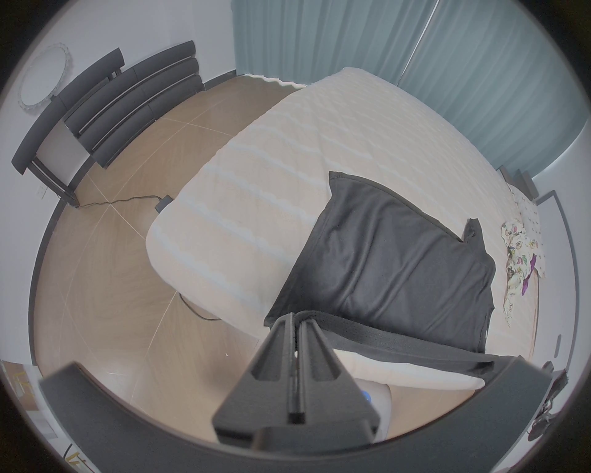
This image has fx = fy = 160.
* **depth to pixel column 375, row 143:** 14.5in
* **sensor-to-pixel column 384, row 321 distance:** 8.6in
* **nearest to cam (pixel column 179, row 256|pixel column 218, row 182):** pixel column 179, row 256
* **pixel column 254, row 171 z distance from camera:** 10.8in
